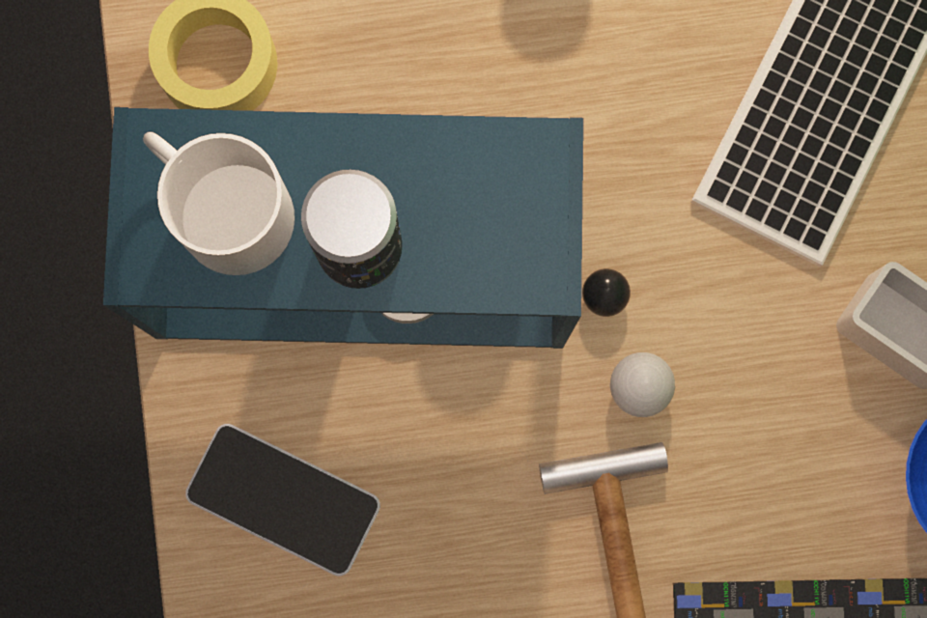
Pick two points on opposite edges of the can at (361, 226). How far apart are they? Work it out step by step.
Real span ≈ 6.3 cm
Endpoints: (308, 240), (397, 218)
Span in the image = sqrt((397 - 308)^2 + (240 - 218)^2) = 92 px
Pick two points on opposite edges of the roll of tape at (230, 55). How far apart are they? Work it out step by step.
Real span ≈ 11.3 cm
Endpoints: (149, 55), (276, 55)
Span in the image = 276 - 149 = 127 px
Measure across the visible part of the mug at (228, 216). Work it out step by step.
Real span ≈ 11.2 cm
Endpoints: (209, 135), (242, 275)
Span in the image = sqrt((242 - 209)^2 + (275 - 135)^2) = 144 px
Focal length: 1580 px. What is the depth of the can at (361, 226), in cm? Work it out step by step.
Distance = focal length * real span / span in the image = 1580 * 6.3 / 92 = 108.2 cm
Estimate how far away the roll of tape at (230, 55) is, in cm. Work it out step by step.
Distance = focal length * real span / span in the image = 1580 * 11.3 / 127 = 140.6 cm
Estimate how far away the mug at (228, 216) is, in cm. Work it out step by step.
Distance = focal length * real span / span in the image = 1580 * 11.2 / 144 = 122.9 cm
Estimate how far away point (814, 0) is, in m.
1.44
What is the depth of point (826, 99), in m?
1.43
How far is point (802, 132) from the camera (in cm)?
142.2
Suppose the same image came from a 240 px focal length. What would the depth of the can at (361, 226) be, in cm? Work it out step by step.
Distance = focal length * real span / span in the image = 240 * 6.3 / 92 = 16.4 cm
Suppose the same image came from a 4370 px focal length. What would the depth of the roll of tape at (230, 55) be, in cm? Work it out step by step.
Distance = focal length * real span / span in the image = 4370 * 11.3 / 127 = 388.8 cm
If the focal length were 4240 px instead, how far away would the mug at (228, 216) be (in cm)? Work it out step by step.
Distance = focal length * real span / span in the image = 4240 * 11.2 / 144 = 329.8 cm
